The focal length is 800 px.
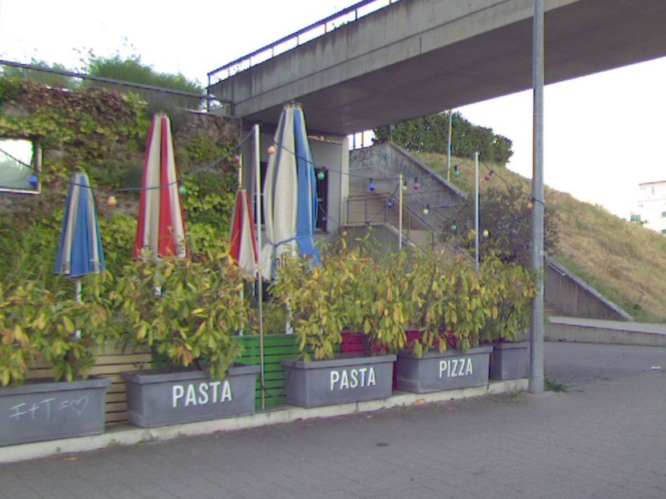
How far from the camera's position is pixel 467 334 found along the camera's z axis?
27.2 ft

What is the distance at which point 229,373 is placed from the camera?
22.8 ft

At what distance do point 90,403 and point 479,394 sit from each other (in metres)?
3.97

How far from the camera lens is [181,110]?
2119 cm

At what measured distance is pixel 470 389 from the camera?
8.44 metres

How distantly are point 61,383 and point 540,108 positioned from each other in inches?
218

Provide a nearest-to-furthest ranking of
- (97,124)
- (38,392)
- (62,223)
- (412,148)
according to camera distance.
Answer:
(38,392) → (62,223) → (97,124) → (412,148)

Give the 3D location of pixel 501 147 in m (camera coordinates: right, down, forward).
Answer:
(6.72, -3.90, 31.08)

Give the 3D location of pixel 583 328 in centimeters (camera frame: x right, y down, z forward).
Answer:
(527, 161, 1616)

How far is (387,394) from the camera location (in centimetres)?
780

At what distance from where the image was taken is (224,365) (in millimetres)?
7325

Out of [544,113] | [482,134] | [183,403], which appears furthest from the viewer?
[482,134]

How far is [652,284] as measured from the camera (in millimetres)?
22102

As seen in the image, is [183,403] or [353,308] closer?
[183,403]

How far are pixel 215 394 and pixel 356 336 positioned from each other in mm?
1842

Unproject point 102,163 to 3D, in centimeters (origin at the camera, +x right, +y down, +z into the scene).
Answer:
(-546, -199, 2049)

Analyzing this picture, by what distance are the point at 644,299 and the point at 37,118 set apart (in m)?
15.7

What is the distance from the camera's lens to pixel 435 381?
8.12 meters

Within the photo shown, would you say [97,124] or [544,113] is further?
[97,124]

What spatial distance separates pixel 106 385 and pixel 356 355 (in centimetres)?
241

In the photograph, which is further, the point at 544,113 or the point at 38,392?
the point at 544,113

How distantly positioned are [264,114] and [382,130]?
690cm

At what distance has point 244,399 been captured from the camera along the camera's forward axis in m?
7.02
